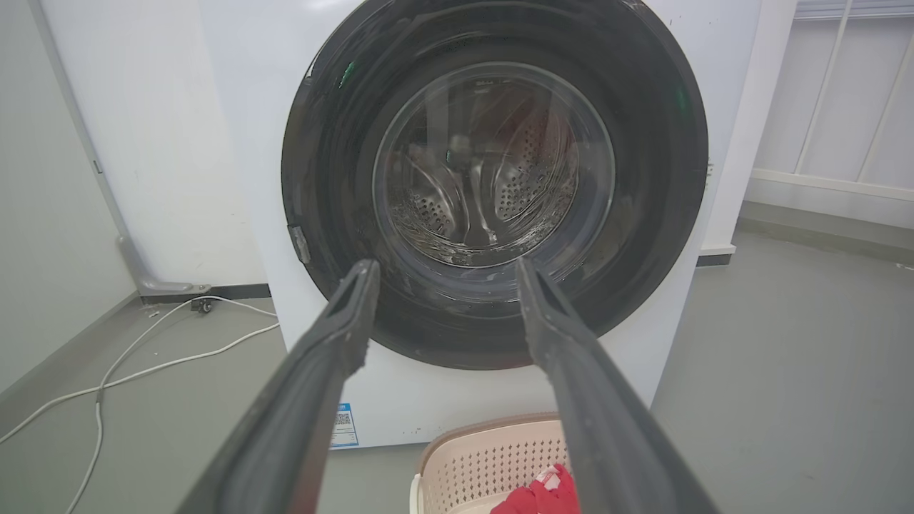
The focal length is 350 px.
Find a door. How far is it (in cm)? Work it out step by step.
Position in the image: (328, 179)
Opposite edges: (281, 185), (705, 185)
Span in the image = 705 - 281 = 424 px
Physical span: about 48.9 cm
Depth = focal length * physical span / span in the image = 350 * 48.9 / 424 = 40.4 cm
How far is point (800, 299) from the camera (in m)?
1.020
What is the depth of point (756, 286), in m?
1.093
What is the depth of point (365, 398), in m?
0.572
